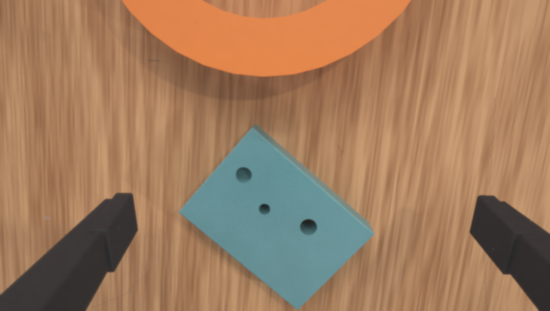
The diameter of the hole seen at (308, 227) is 0.6 centimeters.
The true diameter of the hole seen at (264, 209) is 0.4 centimeters.
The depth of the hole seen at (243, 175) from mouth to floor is 0.5 centimeters.
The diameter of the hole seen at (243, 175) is 0.6 centimeters.
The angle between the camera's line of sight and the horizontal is 78 degrees.
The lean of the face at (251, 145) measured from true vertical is 90 degrees.
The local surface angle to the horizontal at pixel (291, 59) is 0 degrees.
